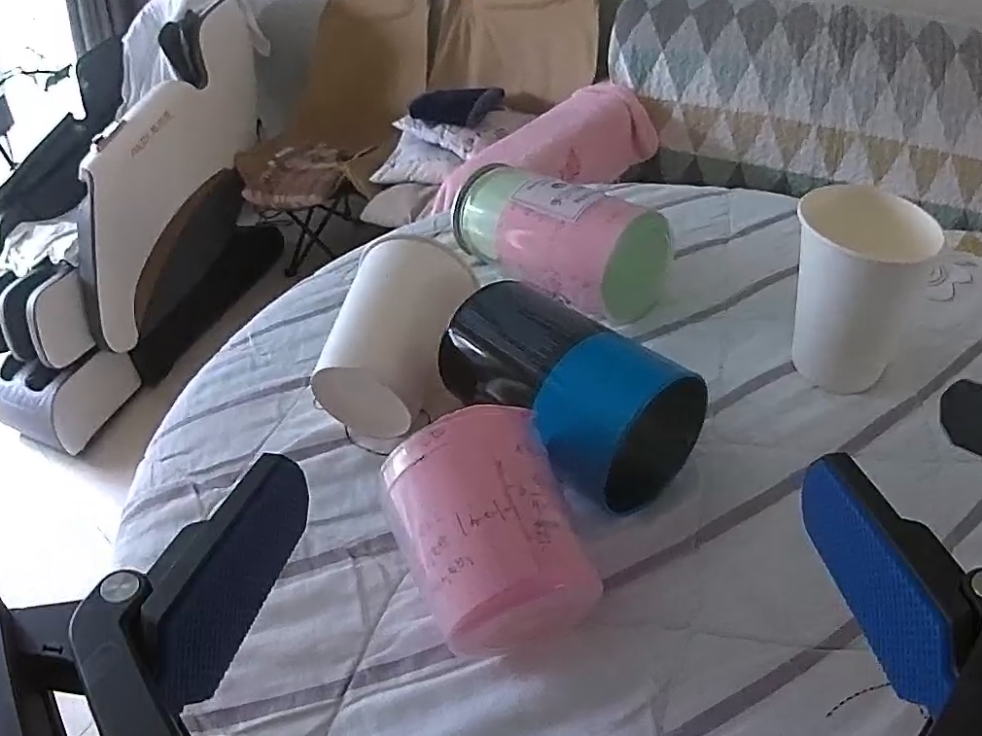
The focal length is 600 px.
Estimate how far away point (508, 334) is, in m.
0.251
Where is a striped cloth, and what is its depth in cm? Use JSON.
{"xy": [565, 735], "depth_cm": 15.2}
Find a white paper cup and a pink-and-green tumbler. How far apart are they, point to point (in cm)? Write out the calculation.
White paper cup: at (390, 341), depth ≈ 26.8 cm
Pink-and-green tumbler: at (565, 239), depth ≈ 33.3 cm
Offset in the image plane ≈ 9.7 cm
Depth offset = 33.3 - 26.8 = 6.5 cm
Distance = √(offset in the image plane² + depth offset²) = √(9.7² + 6.5²) = 11.7 cm
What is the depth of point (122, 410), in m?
1.367
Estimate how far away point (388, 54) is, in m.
1.776
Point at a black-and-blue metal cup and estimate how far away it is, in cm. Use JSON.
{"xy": [575, 404], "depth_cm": 21.8}
